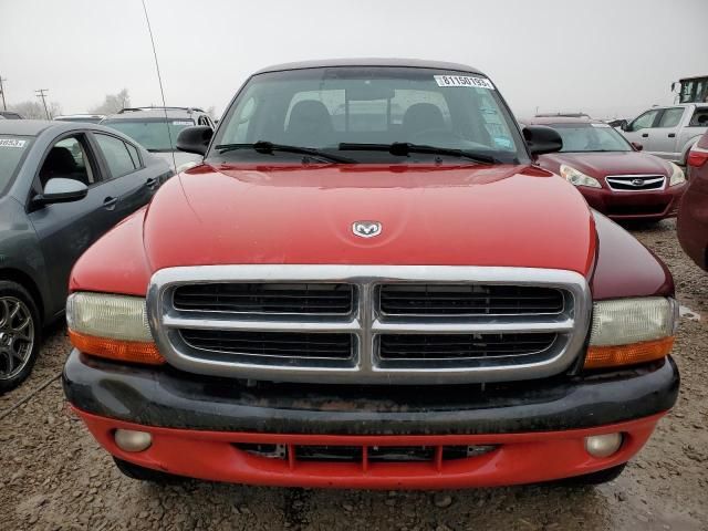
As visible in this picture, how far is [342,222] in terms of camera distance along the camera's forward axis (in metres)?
1.75

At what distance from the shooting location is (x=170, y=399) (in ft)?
5.33

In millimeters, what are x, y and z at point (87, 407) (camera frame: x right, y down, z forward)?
(-856, 457, 1711)

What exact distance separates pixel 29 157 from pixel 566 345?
11.5 feet

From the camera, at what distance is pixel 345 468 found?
5.47 ft

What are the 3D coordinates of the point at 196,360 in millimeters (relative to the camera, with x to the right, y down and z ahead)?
(-492, 295, 1659)

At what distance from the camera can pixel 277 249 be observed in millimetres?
1629

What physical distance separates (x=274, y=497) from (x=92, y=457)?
0.95m

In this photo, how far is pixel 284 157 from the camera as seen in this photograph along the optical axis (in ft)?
8.51

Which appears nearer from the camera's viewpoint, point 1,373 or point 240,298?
point 240,298

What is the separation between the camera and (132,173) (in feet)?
15.4

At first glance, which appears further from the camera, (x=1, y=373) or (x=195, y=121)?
(x=195, y=121)

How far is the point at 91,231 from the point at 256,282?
8.91ft

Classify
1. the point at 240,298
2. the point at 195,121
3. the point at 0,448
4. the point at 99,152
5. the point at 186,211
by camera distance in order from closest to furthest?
1. the point at 240,298
2. the point at 186,211
3. the point at 0,448
4. the point at 99,152
5. the point at 195,121

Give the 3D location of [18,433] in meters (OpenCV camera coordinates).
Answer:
(-1.69, 0.84, 2.68)

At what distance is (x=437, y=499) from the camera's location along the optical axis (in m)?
2.19

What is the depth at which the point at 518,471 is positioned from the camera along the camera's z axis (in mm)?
1652

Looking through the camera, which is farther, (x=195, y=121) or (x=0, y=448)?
(x=195, y=121)

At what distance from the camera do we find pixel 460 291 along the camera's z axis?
1.61 m

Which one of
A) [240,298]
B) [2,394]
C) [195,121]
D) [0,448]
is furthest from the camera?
[195,121]

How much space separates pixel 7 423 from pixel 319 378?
2090 millimetres

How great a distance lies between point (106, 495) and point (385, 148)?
1983 mm

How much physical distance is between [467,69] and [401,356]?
7.64 ft
